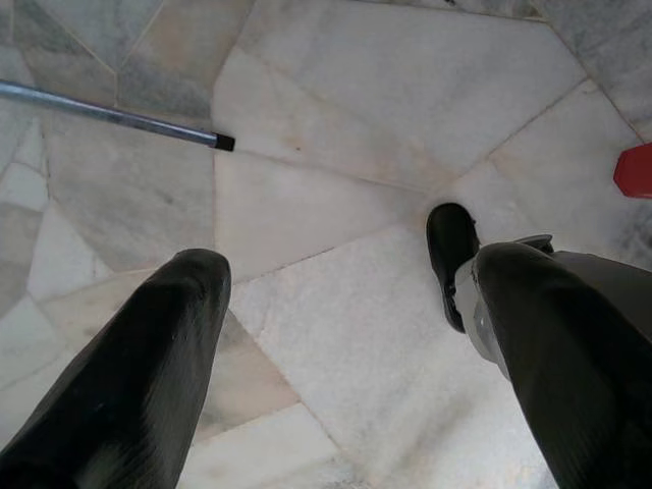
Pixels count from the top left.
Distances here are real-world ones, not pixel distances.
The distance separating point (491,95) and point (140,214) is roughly 586 mm.
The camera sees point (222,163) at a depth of 658 mm.
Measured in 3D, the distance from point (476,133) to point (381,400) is 441 mm.
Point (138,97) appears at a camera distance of 666 mm.
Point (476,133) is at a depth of 597 mm.
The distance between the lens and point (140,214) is 695 mm.
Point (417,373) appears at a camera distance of 654 mm.
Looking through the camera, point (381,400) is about 670 mm away.
